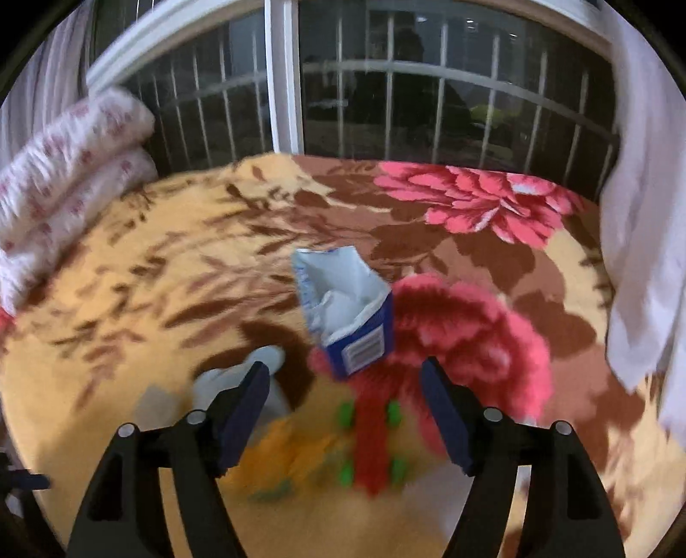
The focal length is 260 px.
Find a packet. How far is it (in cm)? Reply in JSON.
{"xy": [349, 311], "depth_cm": 14.7}
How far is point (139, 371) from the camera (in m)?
0.19
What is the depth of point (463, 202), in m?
0.35
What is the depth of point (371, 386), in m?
0.18
